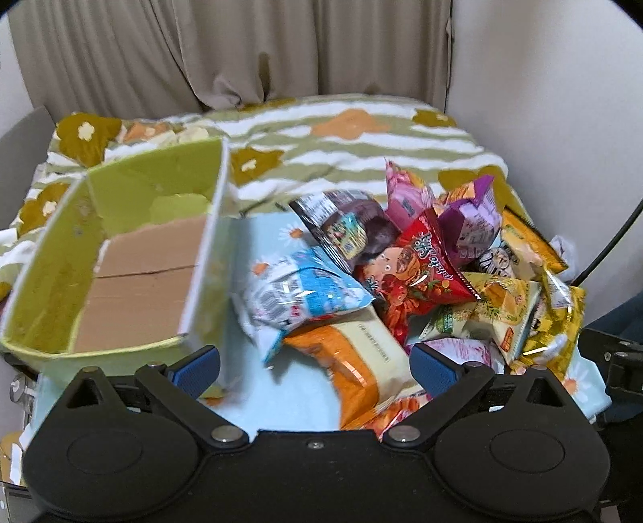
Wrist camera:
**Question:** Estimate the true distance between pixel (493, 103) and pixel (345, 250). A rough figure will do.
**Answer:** Around 109 centimeters.

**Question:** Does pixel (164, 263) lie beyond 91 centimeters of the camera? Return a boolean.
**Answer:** False

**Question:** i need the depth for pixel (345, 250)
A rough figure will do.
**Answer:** Around 33 centimeters.

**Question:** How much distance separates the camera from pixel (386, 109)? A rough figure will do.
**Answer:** Around 102 centimeters.

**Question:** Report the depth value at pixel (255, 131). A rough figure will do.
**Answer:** Around 98 centimeters.

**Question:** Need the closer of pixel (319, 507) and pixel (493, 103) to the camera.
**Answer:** Pixel (319, 507).

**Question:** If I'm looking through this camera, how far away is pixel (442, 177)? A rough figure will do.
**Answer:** Around 77 centimeters.

